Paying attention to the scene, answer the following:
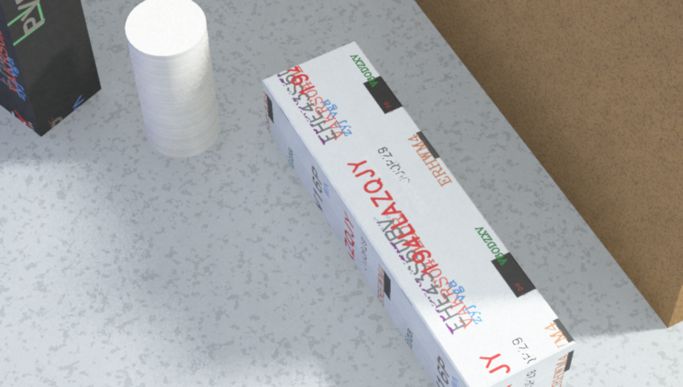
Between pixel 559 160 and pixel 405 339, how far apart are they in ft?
0.352

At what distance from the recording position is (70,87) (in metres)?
0.666

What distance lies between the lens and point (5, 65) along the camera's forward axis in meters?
0.642

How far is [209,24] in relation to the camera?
71.0cm

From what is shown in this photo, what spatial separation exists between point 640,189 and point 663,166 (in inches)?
1.05

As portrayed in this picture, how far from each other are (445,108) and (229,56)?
108 mm

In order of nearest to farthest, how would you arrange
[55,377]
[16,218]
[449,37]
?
[55,377] → [16,218] → [449,37]

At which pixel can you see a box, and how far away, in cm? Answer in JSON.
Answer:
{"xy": [413, 228], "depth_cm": 59.5}

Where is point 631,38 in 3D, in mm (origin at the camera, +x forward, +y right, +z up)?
(535, 107, 57)

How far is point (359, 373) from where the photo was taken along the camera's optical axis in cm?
59.7

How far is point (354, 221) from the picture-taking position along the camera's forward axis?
60.1cm

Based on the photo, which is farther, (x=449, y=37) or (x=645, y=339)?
(x=449, y=37)

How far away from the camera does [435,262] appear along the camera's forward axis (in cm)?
58.5

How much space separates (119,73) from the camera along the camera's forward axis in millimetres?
692

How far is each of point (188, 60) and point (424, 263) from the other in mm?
132

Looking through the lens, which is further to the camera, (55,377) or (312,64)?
(312,64)

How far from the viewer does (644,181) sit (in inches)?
22.54

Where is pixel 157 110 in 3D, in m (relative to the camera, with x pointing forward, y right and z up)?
(0.637, -0.081, 0.036)
